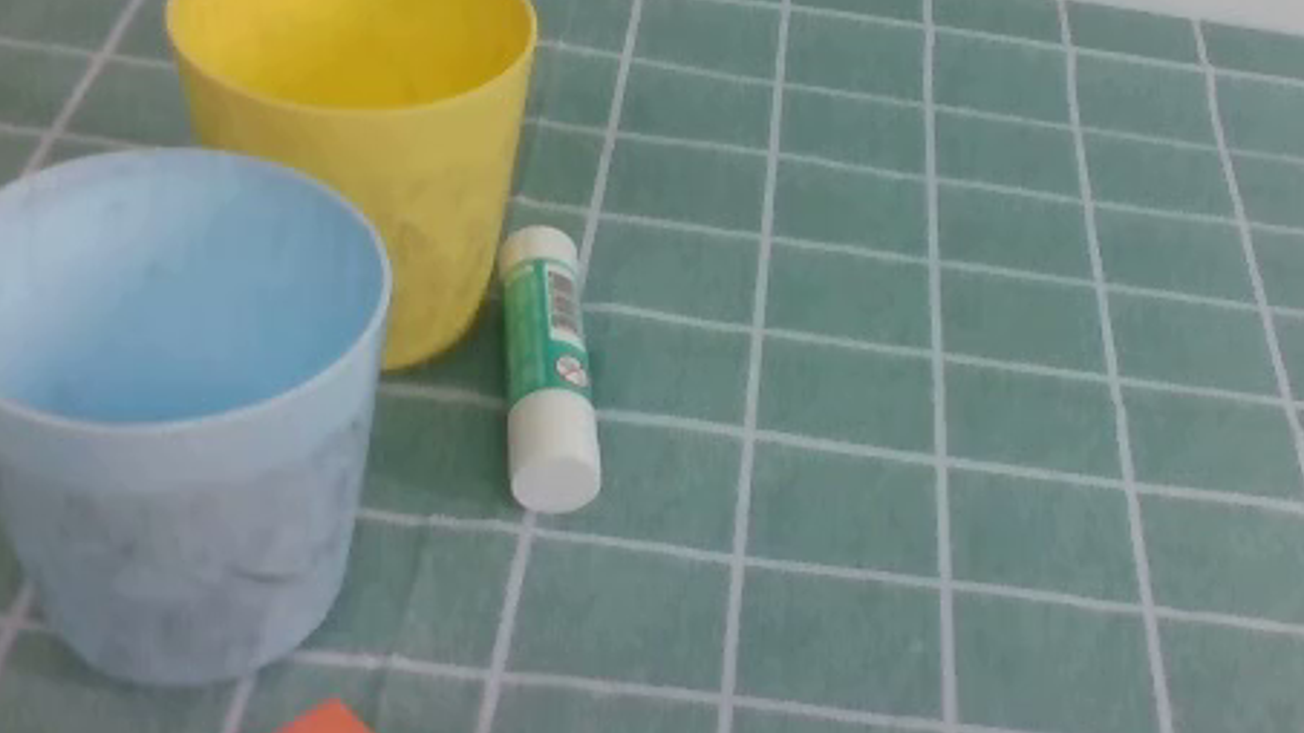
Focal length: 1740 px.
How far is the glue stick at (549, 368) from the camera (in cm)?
40.8
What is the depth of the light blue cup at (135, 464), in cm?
34.5
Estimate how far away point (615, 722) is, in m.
0.366
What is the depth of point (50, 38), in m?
0.516
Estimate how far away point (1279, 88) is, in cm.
61.5
